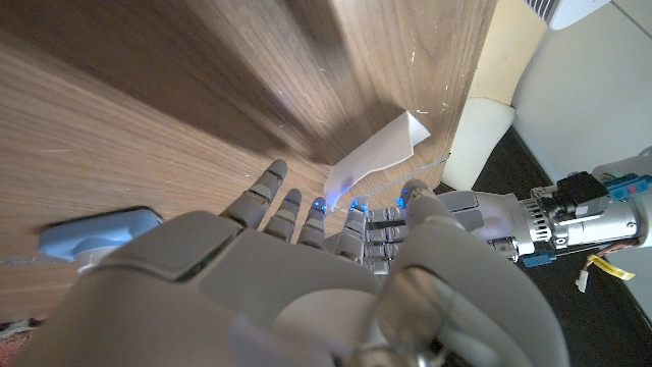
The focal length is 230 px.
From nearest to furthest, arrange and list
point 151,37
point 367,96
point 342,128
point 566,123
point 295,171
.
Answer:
point 151,37, point 367,96, point 342,128, point 295,171, point 566,123

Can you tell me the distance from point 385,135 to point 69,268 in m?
0.396

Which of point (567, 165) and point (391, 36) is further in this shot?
point (567, 165)

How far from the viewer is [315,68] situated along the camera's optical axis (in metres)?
0.149

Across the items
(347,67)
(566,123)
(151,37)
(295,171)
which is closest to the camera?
(151,37)

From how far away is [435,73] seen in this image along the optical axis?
19.6 centimetres

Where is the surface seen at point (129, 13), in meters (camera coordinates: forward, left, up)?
(0.094, 0.084, 0.068)

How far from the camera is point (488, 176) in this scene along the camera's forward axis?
5.885 feet

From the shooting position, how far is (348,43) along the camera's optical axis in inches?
5.55

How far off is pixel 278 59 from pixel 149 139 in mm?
100

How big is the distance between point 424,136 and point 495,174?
74.23 inches

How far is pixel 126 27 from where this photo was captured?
98mm

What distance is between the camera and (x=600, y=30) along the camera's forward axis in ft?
3.135

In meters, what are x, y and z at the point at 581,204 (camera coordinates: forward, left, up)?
(0.191, -0.211, -0.010)

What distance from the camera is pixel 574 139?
1285 millimetres

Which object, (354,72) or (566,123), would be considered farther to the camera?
(566,123)

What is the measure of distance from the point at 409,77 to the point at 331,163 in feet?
0.392

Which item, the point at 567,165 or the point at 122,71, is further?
the point at 567,165

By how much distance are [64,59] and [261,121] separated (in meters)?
0.098

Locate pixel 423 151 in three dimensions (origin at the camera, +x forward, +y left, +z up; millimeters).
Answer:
(339, -139, 56)

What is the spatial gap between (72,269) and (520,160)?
224.1cm

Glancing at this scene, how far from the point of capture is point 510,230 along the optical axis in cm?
23.6

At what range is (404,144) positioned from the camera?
0.207m
